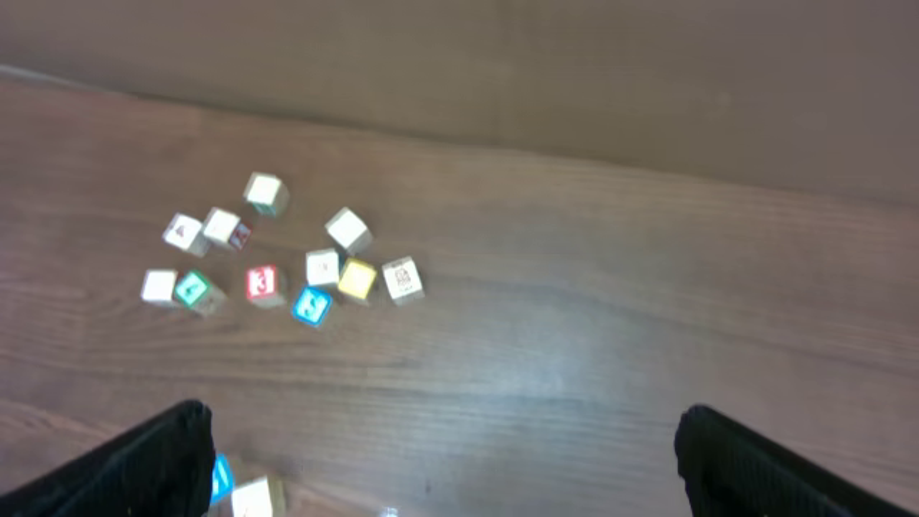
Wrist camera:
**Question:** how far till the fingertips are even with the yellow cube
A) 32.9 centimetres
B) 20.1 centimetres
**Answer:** A)

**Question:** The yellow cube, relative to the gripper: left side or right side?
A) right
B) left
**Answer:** B)

